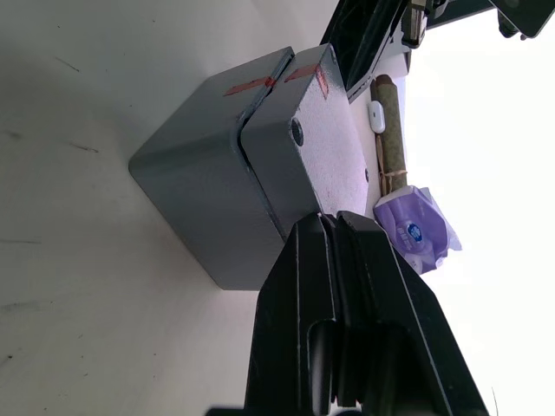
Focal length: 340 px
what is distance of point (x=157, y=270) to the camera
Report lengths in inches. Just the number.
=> 4.1
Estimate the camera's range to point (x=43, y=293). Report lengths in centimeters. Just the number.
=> 7.4
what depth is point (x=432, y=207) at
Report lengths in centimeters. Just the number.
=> 51.6
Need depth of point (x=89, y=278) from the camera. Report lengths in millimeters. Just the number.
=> 84
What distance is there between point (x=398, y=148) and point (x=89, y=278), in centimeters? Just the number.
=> 63.6
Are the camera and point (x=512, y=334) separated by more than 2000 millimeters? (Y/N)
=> N
